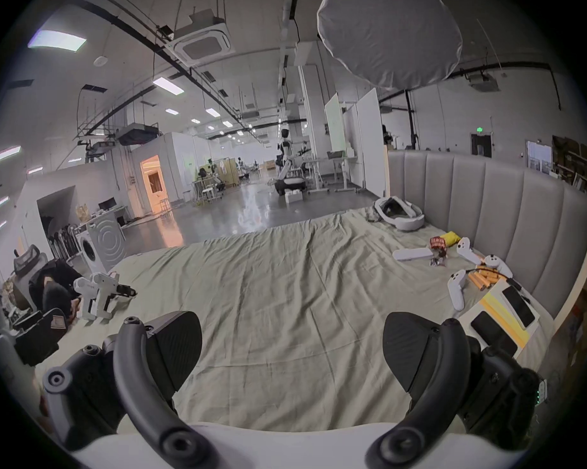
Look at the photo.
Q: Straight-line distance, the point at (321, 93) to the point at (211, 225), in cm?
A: Approx. 522.1 centimetres
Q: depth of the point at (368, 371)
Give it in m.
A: Approx. 0.258 metres
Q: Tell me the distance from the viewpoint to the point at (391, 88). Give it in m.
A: Approx. 0.780 metres
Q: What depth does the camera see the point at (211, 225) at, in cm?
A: Approx. 319.4 centimetres
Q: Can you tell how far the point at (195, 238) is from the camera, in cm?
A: Approx. 268.5 centimetres
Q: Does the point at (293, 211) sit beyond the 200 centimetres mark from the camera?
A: Yes
